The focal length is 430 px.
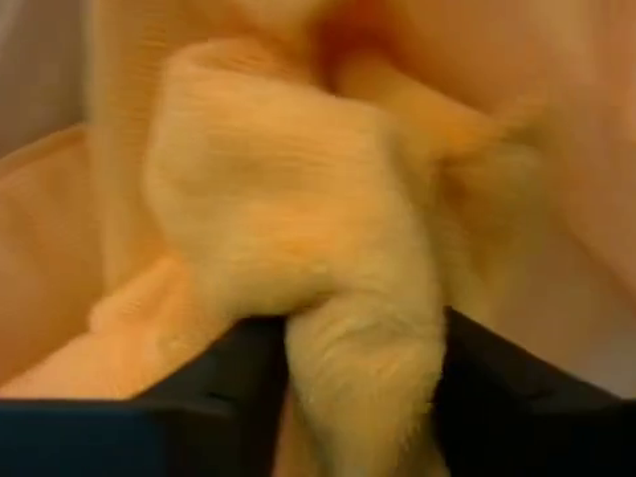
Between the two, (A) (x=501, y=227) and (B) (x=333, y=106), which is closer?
(B) (x=333, y=106)

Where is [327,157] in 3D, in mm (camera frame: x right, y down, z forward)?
(2, -16, 84)

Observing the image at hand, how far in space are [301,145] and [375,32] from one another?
0.158ft

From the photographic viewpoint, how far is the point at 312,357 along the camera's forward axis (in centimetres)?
7.7

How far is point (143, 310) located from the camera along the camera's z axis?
10.6 cm

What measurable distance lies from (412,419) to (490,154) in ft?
0.235

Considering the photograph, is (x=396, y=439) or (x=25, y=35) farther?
(x=25, y=35)

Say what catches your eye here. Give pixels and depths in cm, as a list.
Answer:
- orange towel (354, 398): 7.5 cm

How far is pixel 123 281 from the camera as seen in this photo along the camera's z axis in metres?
0.115

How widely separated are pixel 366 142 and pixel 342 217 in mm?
17

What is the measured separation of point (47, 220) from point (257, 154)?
0.075 meters

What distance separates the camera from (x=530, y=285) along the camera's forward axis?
0.448 ft

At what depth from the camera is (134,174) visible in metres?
0.112

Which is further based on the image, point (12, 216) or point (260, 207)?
point (12, 216)

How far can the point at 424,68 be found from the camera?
11.5 centimetres

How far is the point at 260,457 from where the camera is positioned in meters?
0.072

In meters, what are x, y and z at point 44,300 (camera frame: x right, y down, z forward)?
(-0.080, 0.018, 0.124)

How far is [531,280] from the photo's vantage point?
13.6 cm
